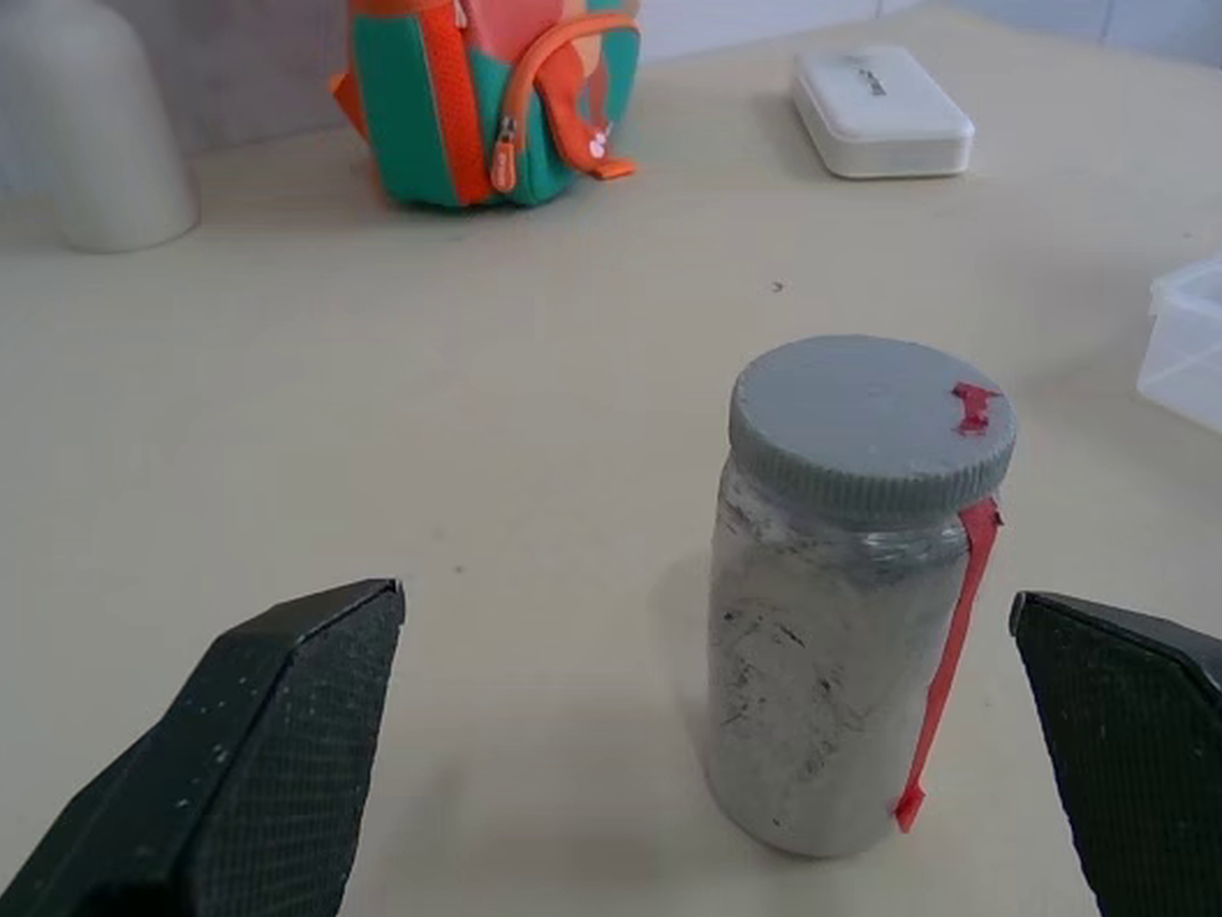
Q1. After a quarter turn to the right, which edge would the grey lid be closer to, the bottom or top?
A1. bottom

Q2. If the picture stays fixed, which way must the frame move to put the grey lid in the centre, left or right?
A2. right

